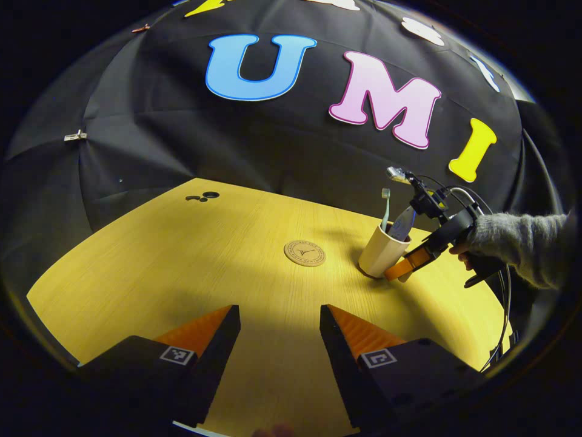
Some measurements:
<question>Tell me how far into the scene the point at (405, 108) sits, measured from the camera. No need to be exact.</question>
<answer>Somewhere near 44cm.</answer>
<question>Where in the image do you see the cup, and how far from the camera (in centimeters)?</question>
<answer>(381, 251), 35cm</answer>
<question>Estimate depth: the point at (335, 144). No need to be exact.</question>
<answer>Its depth is about 55cm.</answer>
